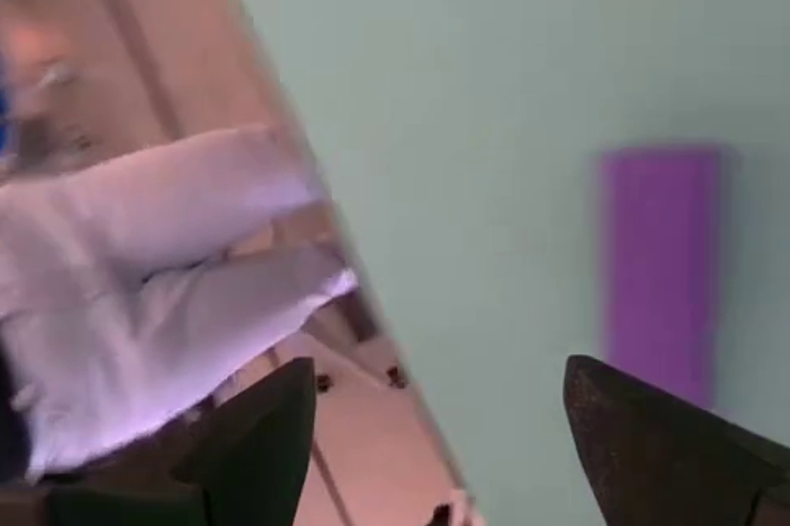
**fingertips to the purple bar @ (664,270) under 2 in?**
No

